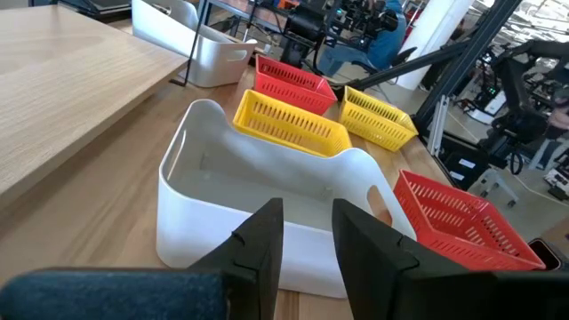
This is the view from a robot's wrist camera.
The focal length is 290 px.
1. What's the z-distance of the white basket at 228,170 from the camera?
33.1 cm from the camera.
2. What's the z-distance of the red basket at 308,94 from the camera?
50.4 cm from the camera.
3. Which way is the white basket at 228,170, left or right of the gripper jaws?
My answer: left.
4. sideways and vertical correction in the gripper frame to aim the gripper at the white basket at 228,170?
Move the gripper 7.8 cm left and 6.5 cm down.
